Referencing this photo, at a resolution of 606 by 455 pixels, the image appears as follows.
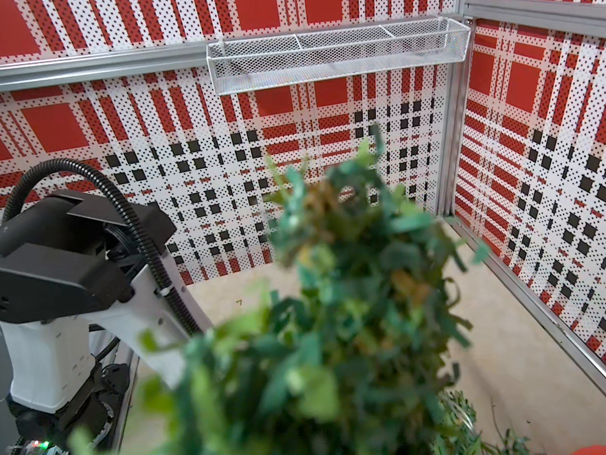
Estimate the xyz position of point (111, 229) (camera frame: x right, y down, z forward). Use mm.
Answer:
(-151, 1, 292)

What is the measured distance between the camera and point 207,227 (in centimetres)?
77.0

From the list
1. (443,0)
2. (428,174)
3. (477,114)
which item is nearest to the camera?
(443,0)

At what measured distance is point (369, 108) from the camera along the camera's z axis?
696 millimetres

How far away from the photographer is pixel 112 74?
567 mm

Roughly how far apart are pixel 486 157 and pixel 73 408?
797mm

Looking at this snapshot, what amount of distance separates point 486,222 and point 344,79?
450 mm

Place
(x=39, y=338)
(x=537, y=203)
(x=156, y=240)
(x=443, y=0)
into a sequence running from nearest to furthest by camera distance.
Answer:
(x=156, y=240) < (x=39, y=338) < (x=537, y=203) < (x=443, y=0)

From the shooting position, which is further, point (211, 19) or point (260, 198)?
point (260, 198)

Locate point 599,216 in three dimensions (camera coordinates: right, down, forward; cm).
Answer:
(46.5, -1.6, 44.7)

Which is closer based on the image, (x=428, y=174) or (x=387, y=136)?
(x=387, y=136)

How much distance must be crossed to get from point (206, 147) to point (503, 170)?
0.60 meters

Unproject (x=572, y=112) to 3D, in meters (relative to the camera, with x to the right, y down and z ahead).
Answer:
(0.419, -0.167, 0.450)

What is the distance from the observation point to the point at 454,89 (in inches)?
26.92

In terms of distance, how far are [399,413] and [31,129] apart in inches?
29.15

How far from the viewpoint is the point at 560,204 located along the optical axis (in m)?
0.51

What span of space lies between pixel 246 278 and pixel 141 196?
25.9 centimetres

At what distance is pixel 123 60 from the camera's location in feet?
1.84

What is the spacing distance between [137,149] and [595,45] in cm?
75.7

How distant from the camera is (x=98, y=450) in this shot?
52.5 centimetres

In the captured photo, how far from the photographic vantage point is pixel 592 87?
409mm

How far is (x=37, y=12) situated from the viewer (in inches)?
21.25

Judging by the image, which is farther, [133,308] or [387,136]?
[387,136]
